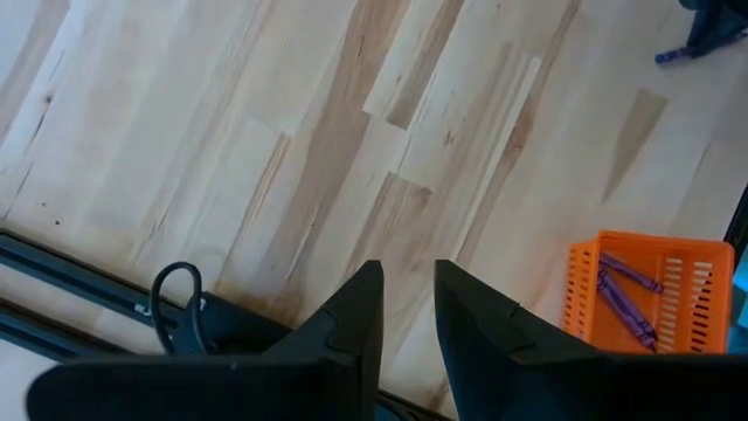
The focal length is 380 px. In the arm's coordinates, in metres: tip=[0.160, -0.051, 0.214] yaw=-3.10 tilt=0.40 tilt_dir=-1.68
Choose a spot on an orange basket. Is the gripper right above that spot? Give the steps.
Orange basket: pixel (686, 263)
Going straight down, the gripper lands at: (373, 247)
Offset right in the picture ≈ 0.271 m
Offset up in the picture ≈ -0.015 m
Picture right, in the arm's axes = (cos(yaw), sin(yaw)) = (cos(-3.10), sin(-3.10)) = (-0.999, -0.042)
Picture up, in the arm's axes = (-sin(yaw), cos(yaw)) = (0.042, -0.999)
Move = offset right × picture right + offset up × picture up = 0.271 × (-0.999, -0.042) + (-0.015) × (0.042, -0.999) = (-0.271, 0.004) m
New position = tip + move = (0.160, -0.051) + (-0.271, 0.004) = (-0.111, -0.047) m
Length of the move = √((-0.271)² + 0.004²) = 0.271 m
Lined up (within 0.02 m)? 0.271 ≥ 0.02, so no
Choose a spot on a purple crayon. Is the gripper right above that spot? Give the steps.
Purple crayon: pixel (609, 261)
Going straight down, the gripper lands at: (373, 247)
Offset right in the picture ≈ 0.214 m
Offset up in the picture ≈ -0.014 m
Picture right, in the arm's axes = (cos(yaw), sin(yaw)) = (cos(-3.10), sin(-3.10)) = (-0.999, -0.042)
Picture up, in the arm's axes = (-sin(yaw), cos(yaw)) = (0.042, -0.999)
Move = offset right × picture right + offset up × picture up = 0.214 × (-0.999, -0.042) + (-0.014) × (0.042, -0.999) = (-0.214, 0.005) m
New position = tip + move = (0.160, -0.051) + (-0.214, 0.005) = (-0.054, -0.046) m
Length of the move = √((-0.214)² + 0.005²) = 0.214 m
Lined up (within 0.02 m)? 0.214 ≥ 0.02, so no
